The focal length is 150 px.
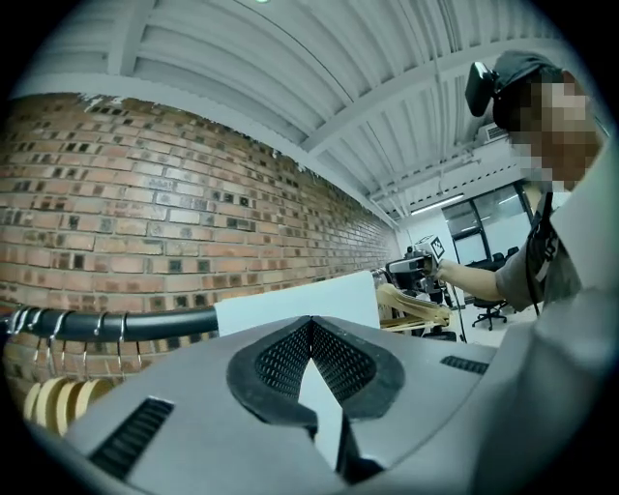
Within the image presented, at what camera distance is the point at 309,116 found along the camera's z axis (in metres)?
1.097

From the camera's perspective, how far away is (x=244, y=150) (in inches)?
28.28

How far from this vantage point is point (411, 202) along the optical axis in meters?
3.199

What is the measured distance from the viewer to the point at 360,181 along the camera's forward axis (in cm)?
222.6

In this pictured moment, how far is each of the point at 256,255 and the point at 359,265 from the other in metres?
1.054

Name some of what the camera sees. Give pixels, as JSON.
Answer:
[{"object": "rail", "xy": [145, 325]}]

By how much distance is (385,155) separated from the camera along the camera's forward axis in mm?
1658

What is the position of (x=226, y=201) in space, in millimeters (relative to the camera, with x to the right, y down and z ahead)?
(-356, -195, 583)

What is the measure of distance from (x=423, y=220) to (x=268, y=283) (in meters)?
4.141

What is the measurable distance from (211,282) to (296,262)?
43.7 centimetres

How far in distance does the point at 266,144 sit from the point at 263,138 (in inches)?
2.10

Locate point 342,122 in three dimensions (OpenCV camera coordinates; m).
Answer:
(0.311, -1.091, 1.043)

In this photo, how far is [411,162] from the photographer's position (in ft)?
5.928

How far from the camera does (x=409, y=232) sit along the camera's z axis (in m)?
3.410

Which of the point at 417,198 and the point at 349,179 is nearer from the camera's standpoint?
the point at 349,179

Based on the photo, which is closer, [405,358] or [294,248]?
[405,358]

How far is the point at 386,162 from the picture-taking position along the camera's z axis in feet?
5.951

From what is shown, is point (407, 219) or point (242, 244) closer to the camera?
point (242, 244)
